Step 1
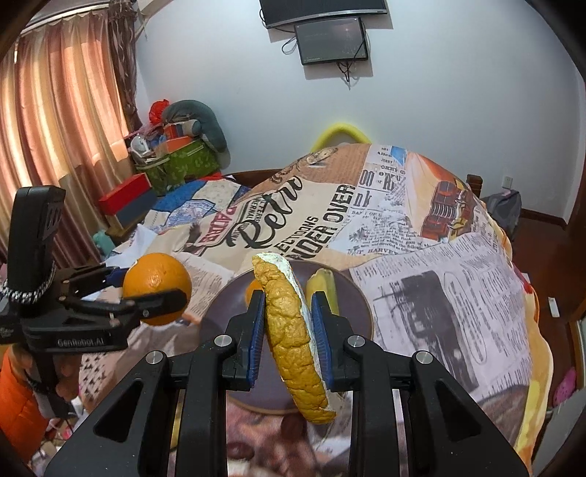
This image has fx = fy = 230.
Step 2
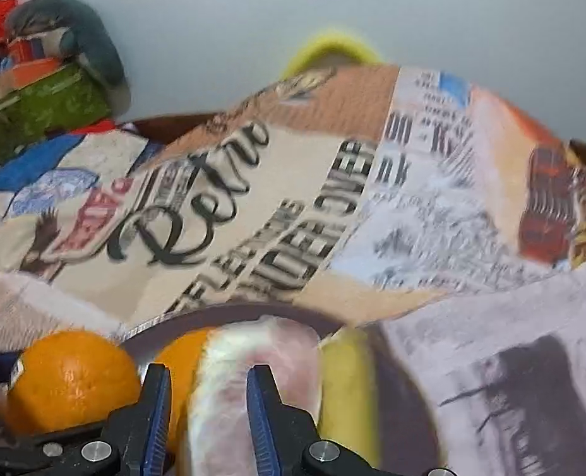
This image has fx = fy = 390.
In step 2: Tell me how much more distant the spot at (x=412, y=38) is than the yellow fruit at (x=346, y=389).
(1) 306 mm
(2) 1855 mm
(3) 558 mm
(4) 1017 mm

(4) 1017 mm

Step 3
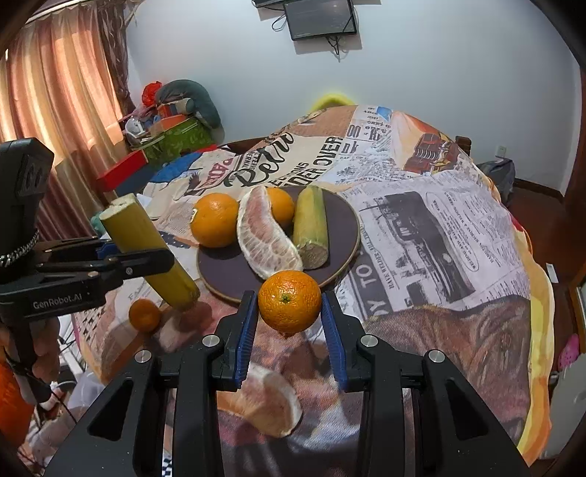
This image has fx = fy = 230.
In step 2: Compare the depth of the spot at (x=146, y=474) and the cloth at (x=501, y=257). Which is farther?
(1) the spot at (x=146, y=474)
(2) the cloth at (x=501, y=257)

(2) the cloth at (x=501, y=257)

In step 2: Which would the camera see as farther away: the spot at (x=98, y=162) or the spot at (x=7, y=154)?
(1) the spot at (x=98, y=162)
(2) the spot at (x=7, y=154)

(2) the spot at (x=7, y=154)

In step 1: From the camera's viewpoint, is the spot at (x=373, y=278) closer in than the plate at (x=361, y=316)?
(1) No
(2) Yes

(1) No

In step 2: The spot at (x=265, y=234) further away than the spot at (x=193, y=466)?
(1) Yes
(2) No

(1) Yes

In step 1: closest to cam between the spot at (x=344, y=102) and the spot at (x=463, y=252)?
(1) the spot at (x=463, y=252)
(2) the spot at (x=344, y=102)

(1) the spot at (x=463, y=252)

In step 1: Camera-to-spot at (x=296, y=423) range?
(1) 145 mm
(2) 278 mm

(1) 145 mm

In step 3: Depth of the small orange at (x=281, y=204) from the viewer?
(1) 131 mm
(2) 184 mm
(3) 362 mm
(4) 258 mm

(4) 258 mm

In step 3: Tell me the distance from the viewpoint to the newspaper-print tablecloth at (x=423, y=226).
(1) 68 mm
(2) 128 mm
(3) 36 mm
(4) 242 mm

(4) 242 mm

